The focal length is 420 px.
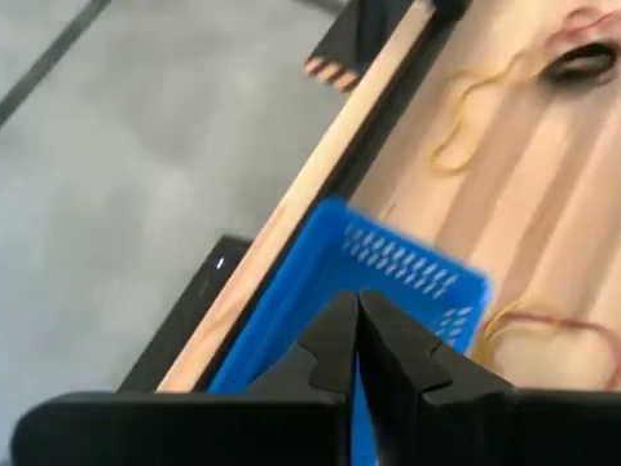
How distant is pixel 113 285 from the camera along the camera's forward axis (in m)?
0.999

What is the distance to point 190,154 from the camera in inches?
42.78

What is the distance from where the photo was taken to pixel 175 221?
103.2 cm

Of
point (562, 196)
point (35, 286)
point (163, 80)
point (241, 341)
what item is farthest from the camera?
point (163, 80)

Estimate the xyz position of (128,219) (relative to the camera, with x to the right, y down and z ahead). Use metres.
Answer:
(-0.450, -0.034, 1.049)

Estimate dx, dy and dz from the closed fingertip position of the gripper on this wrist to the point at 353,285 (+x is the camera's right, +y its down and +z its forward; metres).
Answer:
(0.018, 0.017, 0.185)

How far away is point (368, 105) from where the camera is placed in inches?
12.81

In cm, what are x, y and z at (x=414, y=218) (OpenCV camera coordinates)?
(7.7, -1.1, 31.0)

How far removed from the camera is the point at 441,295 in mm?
273

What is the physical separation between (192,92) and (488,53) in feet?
3.140

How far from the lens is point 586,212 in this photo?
29.8 cm

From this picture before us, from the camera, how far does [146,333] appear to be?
37.61 inches

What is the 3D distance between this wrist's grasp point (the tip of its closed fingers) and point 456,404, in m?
0.061

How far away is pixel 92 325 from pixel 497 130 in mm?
966

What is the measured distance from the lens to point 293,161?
40.88 inches

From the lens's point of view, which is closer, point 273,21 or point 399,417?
point 399,417

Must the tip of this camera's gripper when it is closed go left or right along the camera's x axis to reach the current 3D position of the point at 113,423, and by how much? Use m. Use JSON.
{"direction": "left", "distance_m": 0.030}

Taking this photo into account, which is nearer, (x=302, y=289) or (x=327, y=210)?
(x=327, y=210)

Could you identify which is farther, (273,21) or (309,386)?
(273,21)

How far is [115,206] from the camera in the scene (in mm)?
1064

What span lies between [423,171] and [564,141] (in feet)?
0.365

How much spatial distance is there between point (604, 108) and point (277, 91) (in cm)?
89.6

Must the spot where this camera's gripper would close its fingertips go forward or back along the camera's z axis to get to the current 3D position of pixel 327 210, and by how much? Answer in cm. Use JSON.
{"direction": "forward", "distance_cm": 14.3}

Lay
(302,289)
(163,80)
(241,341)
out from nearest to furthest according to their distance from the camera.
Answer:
(241,341) → (302,289) → (163,80)

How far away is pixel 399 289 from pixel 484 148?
0.131 meters

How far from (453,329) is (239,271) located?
0.503 ft

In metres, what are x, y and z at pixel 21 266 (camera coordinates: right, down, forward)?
(-0.710, 0.081, 1.039)
